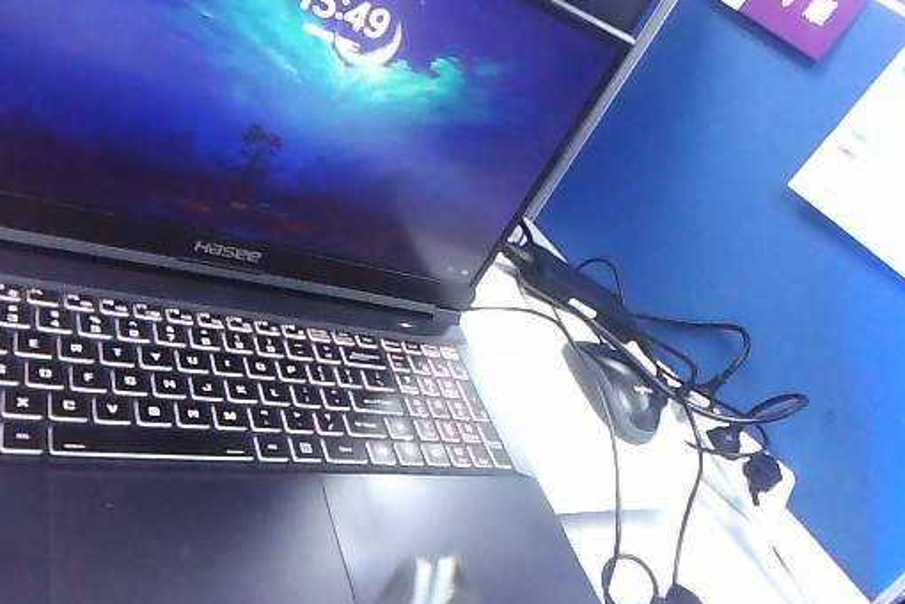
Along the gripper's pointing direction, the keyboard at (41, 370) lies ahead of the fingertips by 23 cm.
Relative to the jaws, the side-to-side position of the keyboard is 21 cm left.
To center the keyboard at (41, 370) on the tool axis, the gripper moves 21 cm left and 15 cm down.
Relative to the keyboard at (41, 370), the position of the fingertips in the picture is lower.
